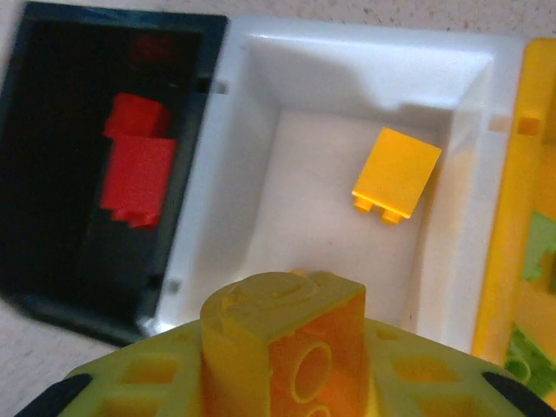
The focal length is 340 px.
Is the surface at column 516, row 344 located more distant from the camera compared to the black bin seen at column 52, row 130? No
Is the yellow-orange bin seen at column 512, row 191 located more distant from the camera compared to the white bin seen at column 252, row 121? No
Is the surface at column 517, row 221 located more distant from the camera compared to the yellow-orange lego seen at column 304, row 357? Yes
